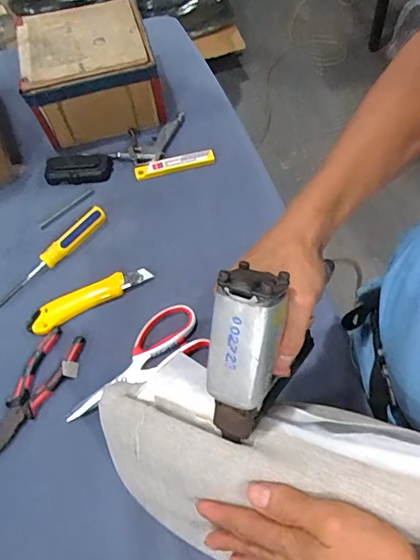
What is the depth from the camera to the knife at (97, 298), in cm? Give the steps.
Edges: (27, 330), (148, 270)
Real span parallel to the image plane ≈ 18.6 cm
Apparent span = sqrt((148 - 27)^2 + (330 - 270)^2) = 135 px
Focal length ≈ 430 px
Distance = focal length * real span / apparent span = 430 * 18.6 / 135 = 59.2 cm
